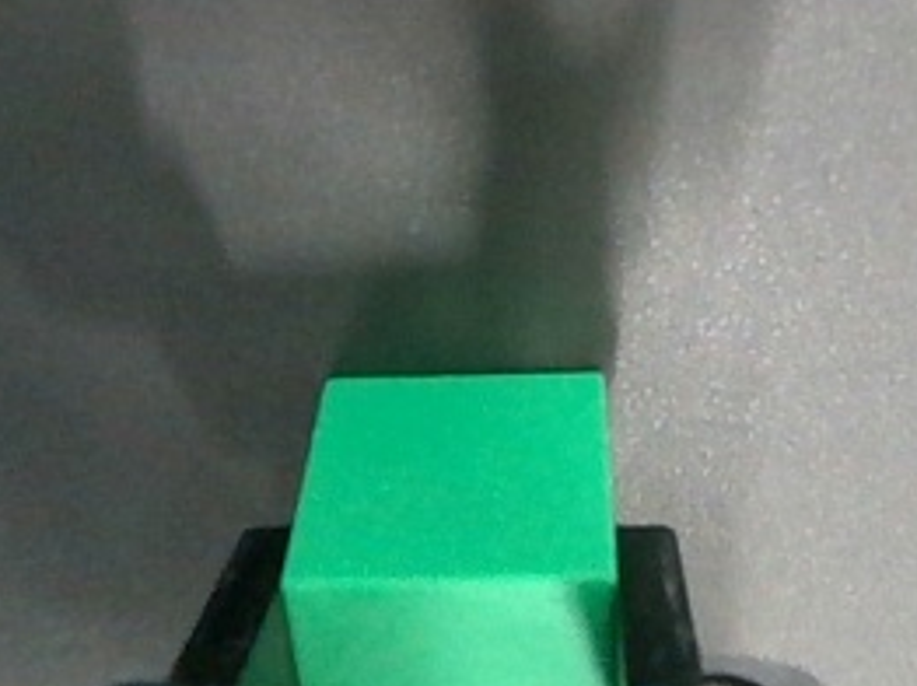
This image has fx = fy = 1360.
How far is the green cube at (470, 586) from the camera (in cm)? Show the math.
Real size ≈ 3.3 cm
Edges: (285, 592), (614, 582)
Size in the image = √((614 - 285)² + (592 - 582)²) = 329 px
Distance = focal length · real size / size in the image = 1360 · 3.3 / 329 = 13.6 cm
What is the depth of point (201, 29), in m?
0.14
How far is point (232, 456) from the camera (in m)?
0.17
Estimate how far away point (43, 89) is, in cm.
14.5
